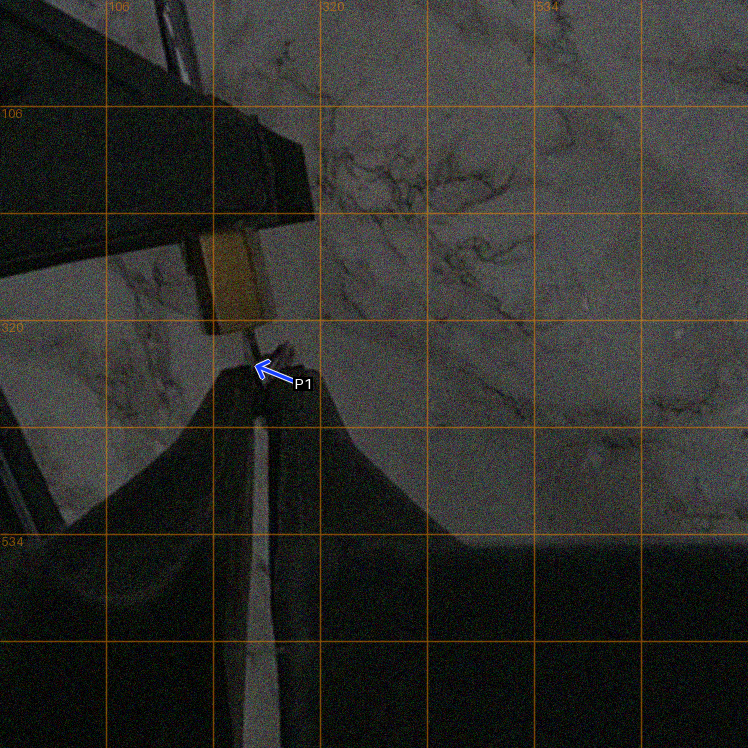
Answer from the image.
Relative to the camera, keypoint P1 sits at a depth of 14cm.
